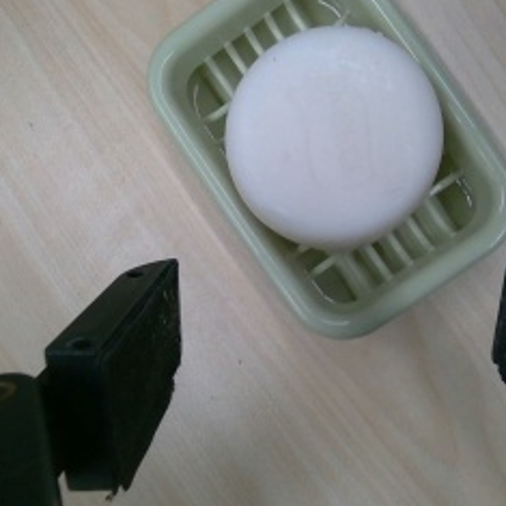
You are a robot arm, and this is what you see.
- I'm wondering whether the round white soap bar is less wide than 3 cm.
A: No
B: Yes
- A: No
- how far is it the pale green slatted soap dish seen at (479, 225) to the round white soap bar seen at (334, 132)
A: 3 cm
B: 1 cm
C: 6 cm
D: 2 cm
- C: 6 cm
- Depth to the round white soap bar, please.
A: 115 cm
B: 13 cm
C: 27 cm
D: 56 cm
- B: 13 cm
